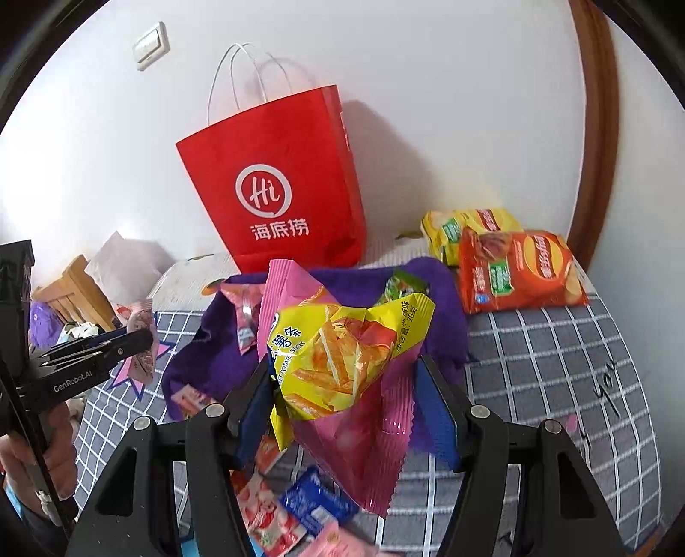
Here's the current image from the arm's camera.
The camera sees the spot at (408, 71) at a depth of 0.288 m.
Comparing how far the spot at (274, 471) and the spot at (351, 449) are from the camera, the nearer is the spot at (351, 449).
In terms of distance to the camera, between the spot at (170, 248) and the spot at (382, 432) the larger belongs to the spot at (170, 248).
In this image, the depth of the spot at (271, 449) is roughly 0.223 m.
